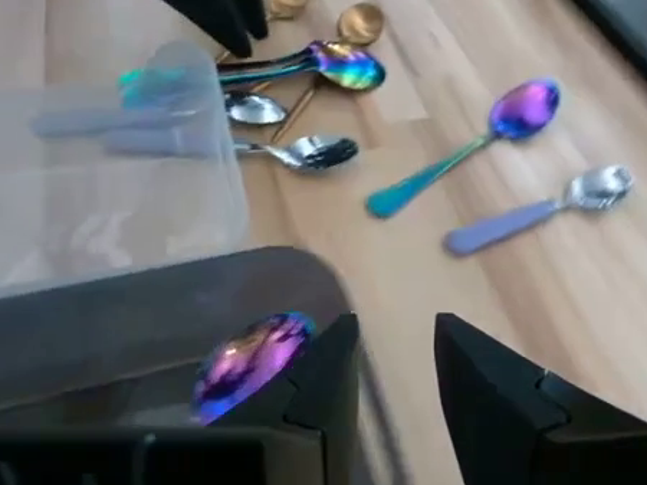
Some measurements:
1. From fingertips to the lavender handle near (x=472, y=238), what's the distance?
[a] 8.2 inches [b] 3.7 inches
a
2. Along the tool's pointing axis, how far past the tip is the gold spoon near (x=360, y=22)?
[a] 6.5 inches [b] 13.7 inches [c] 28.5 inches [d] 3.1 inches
b
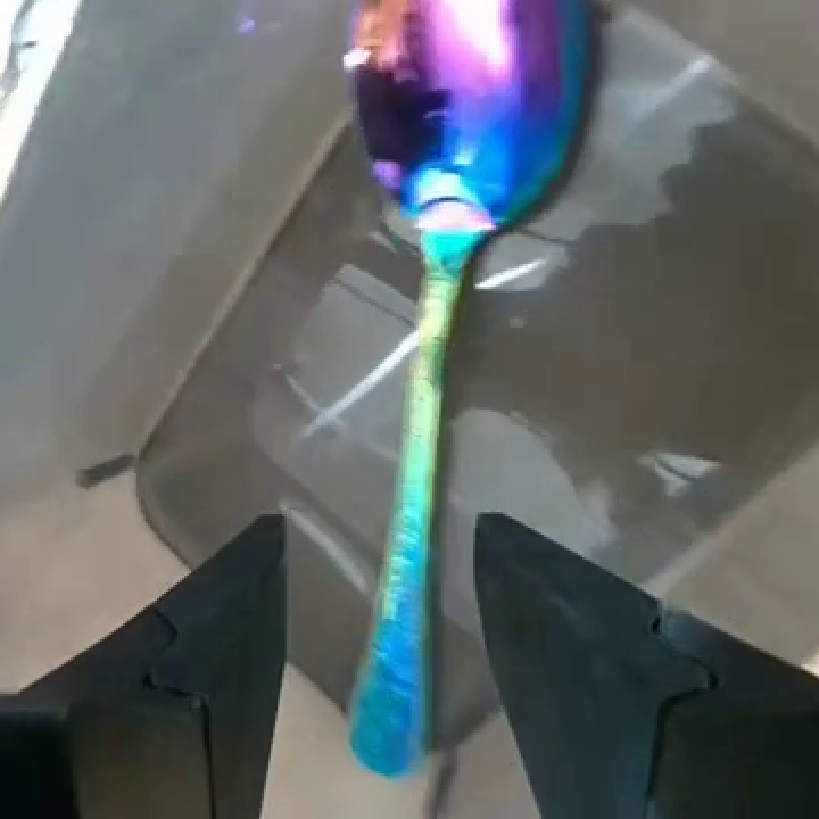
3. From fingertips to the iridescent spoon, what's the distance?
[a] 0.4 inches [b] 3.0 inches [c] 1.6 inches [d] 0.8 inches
b
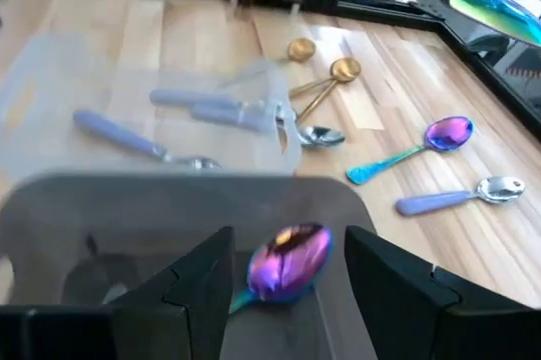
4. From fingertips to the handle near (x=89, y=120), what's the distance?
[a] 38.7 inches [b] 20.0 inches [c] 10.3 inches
c
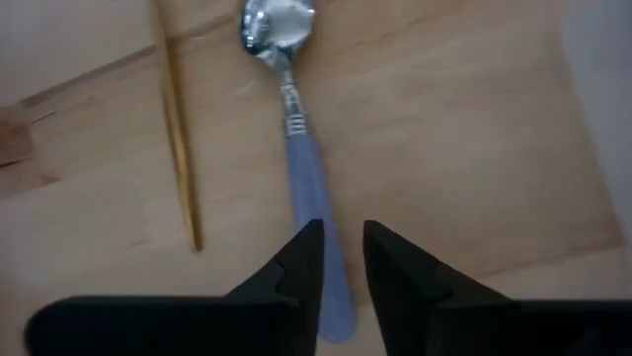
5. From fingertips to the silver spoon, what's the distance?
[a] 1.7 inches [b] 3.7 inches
b
